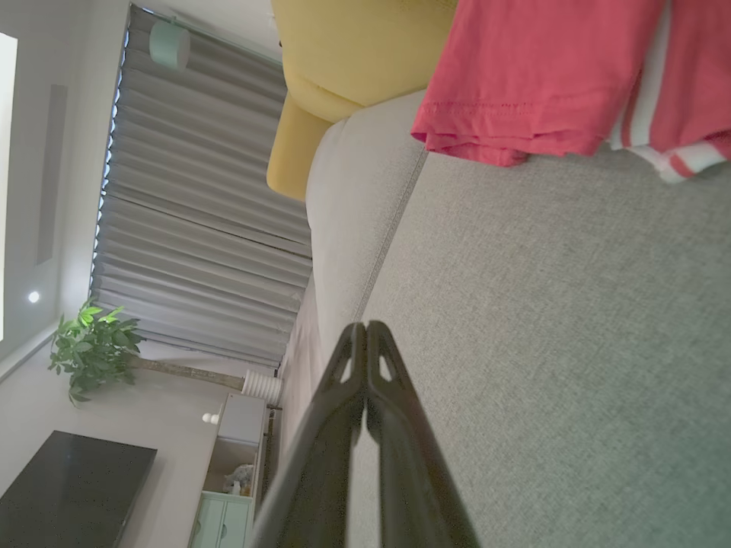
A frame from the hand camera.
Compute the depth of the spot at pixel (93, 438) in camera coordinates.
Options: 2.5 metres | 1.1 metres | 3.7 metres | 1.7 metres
2.5 metres
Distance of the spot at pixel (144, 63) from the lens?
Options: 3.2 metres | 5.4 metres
3.2 metres
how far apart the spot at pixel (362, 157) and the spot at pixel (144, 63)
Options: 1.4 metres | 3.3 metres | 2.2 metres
3.3 metres
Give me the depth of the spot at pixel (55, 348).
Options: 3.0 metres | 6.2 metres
3.0 metres
